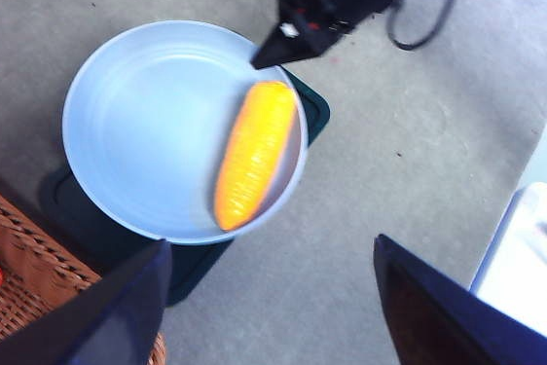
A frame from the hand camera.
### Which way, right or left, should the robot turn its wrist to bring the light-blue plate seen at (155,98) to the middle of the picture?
left

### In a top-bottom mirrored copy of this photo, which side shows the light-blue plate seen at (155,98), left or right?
left

